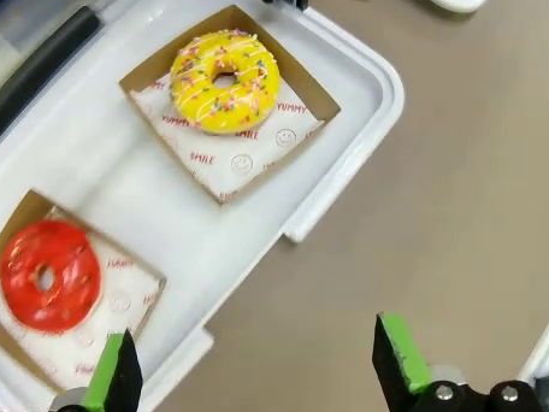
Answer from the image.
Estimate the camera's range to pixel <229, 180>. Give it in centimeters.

Approx. 36.3cm

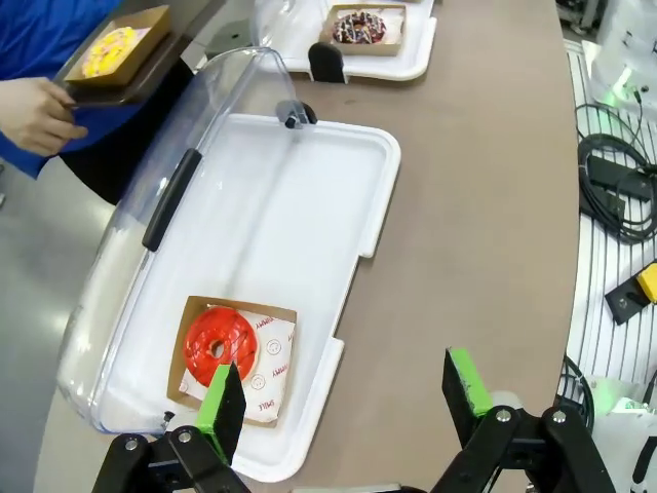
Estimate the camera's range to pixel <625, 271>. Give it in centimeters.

Approx. 50.6cm

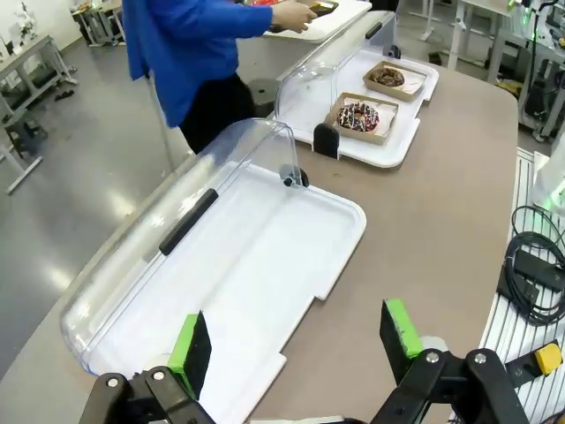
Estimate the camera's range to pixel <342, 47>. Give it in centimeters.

Approx. 56.7cm

